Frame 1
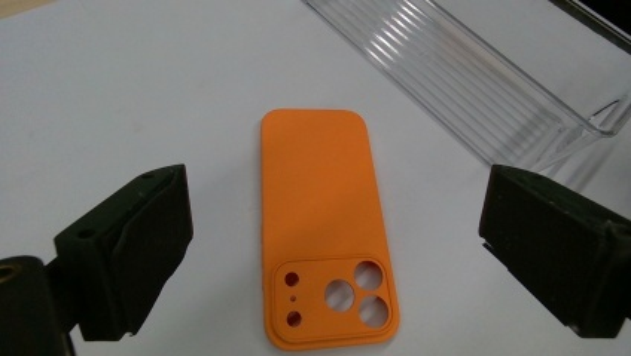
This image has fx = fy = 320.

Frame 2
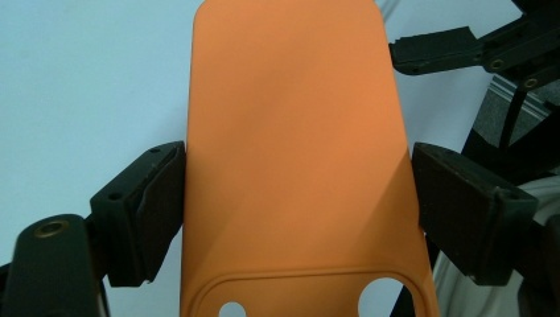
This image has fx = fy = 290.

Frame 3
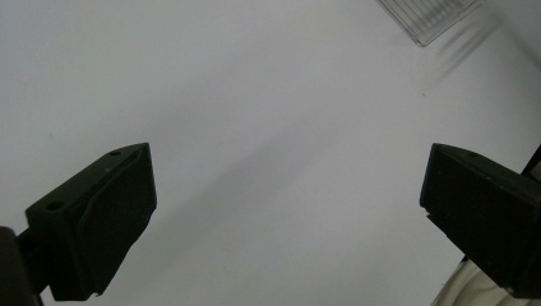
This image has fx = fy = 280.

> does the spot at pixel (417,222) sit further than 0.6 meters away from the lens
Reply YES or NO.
NO.
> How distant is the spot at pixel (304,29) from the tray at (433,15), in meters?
0.156
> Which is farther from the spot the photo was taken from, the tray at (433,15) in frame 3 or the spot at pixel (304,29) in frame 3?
tray at (433,15) in frame 3
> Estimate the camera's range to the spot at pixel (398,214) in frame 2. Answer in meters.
0.088
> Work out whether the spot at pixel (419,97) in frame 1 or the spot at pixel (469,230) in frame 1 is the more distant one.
spot at pixel (419,97) in frame 1
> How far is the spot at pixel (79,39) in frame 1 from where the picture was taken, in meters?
0.245
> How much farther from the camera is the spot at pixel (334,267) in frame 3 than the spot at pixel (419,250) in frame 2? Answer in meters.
0.119
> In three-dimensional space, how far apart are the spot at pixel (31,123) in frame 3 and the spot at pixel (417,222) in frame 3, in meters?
0.296
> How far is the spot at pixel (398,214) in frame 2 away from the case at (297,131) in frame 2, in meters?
0.041
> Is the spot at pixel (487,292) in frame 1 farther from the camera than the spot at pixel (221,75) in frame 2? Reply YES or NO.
YES.
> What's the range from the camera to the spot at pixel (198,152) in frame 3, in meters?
0.202
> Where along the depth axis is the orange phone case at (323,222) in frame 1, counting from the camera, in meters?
0.196
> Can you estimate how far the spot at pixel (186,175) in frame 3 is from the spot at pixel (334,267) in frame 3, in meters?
0.127
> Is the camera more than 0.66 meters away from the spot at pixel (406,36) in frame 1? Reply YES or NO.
NO.
